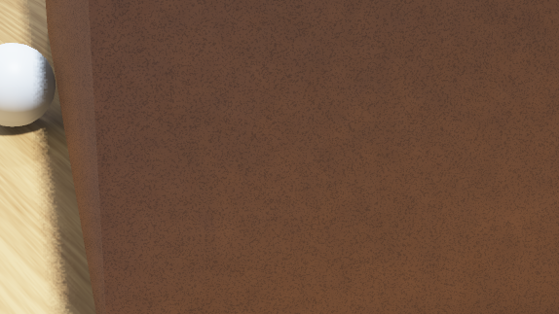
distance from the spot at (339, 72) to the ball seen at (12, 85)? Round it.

40 cm

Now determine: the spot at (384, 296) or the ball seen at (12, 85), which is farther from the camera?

the ball seen at (12, 85)

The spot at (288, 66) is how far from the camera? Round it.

55 cm

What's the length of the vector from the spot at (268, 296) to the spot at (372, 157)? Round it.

9 cm

